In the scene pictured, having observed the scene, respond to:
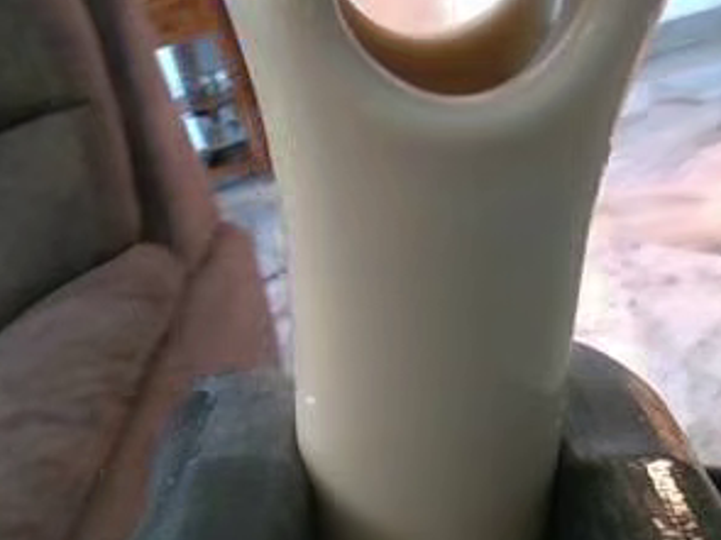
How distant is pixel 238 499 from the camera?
2.60 inches

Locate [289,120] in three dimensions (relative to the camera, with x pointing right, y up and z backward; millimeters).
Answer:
(-5, 9, -64)

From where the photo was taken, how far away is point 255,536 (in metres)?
0.063

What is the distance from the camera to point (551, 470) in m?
0.076

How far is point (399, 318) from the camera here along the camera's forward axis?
0.214 feet

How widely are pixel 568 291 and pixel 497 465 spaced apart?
1.3cm

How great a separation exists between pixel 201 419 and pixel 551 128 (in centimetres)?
3.7

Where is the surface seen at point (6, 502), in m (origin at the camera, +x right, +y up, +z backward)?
(-0.282, -0.185, -0.772)

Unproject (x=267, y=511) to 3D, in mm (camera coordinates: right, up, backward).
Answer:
(-6, -16, -65)

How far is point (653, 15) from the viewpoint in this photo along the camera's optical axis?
6.7cm

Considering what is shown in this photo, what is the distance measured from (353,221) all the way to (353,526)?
24 mm

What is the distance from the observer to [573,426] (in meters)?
0.079

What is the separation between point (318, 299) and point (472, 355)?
0.036 feet

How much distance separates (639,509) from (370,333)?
0.022m

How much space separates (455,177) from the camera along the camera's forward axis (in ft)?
0.200

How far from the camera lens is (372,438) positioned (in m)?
0.069

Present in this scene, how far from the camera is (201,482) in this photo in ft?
0.223
